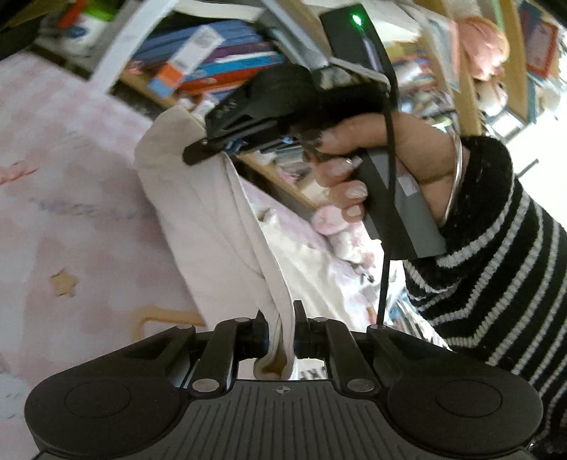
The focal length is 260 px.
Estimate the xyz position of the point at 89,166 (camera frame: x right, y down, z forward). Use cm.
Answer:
(-22.3, -8.8, 23.1)

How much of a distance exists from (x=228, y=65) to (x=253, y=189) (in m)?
0.274

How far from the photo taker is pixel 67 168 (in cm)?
20.3

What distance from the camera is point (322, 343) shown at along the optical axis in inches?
3.66

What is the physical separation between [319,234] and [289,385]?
0.686m

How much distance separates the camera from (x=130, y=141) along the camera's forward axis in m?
0.315

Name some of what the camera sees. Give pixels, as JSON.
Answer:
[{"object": "cream garment", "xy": [213, 219]}]

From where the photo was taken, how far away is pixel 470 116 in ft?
1.911

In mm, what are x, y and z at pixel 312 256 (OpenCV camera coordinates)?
(59, 27, 559)

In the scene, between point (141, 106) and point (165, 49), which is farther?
point (141, 106)

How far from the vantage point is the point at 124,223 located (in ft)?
0.785

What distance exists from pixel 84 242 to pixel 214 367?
0.205 metres

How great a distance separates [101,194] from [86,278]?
104 mm

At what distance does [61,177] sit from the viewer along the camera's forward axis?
193 millimetres

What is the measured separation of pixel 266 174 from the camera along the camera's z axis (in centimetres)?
59.0

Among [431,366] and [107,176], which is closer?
[431,366]

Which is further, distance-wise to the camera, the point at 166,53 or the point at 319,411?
the point at 166,53

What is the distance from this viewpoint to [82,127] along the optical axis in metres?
0.243
